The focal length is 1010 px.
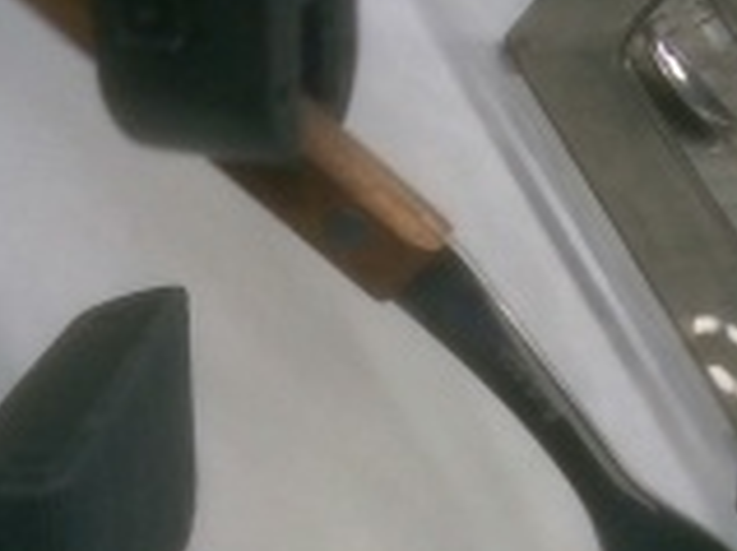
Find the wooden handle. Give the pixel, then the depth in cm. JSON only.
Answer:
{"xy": [349, 206], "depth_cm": 12.4}

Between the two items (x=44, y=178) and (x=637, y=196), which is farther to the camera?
(x=637, y=196)

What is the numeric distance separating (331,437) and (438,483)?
2.5 centimetres

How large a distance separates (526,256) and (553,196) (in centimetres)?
3.0

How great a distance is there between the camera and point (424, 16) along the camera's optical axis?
295 millimetres

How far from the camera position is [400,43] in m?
0.281

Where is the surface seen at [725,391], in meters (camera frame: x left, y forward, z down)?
(-0.092, 0.259, 0.030)

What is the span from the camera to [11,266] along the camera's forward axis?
0.178 meters

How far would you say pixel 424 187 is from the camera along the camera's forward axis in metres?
0.251

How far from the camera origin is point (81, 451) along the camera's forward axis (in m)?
0.071

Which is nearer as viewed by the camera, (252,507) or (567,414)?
(567,414)

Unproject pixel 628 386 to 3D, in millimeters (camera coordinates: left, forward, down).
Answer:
(-65, 250, 28)

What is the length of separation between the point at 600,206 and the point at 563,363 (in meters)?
0.065

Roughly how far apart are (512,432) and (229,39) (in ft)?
0.441

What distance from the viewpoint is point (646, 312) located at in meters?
0.272

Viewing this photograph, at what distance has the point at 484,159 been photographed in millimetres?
273

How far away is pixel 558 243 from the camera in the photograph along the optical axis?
268mm

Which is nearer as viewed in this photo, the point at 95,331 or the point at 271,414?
the point at 95,331
